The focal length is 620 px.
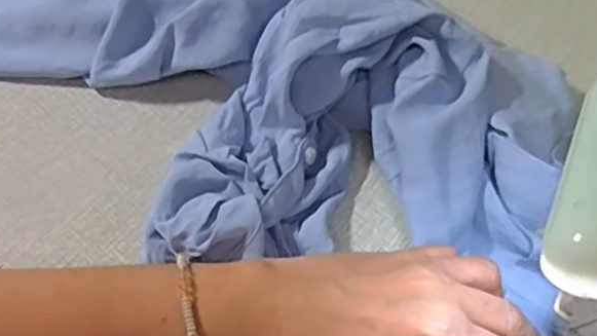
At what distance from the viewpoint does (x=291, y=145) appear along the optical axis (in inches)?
15.45

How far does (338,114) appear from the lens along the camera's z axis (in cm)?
42.7

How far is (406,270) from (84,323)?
6.20 inches

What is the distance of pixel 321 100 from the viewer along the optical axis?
1.323 ft

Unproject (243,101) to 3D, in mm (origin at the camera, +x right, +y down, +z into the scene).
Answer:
(-37, -44, 409)

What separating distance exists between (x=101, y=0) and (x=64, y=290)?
0.228 meters

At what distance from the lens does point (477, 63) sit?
0.398 meters

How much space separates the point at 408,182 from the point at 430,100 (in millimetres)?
52

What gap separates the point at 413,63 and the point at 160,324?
22.4 cm

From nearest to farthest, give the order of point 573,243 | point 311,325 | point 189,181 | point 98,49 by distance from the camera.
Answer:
point 573,243
point 311,325
point 189,181
point 98,49

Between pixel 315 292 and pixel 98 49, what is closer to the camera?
pixel 315 292

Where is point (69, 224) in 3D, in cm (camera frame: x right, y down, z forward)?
(-14.2, 3.6, 37.2)

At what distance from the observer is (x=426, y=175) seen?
15.04 inches

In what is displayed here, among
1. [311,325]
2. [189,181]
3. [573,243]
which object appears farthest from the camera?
[189,181]

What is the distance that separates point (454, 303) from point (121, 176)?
20.8 cm

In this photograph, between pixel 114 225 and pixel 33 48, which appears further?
pixel 33 48

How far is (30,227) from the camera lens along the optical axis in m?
0.367

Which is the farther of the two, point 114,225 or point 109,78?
point 109,78

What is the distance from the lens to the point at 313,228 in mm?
377

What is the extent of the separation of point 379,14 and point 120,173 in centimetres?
19.2

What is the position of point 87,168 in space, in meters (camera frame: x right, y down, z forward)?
(-0.137, 0.000, 0.392)

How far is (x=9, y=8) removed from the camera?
43.0 centimetres

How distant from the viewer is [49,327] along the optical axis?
0.273 metres
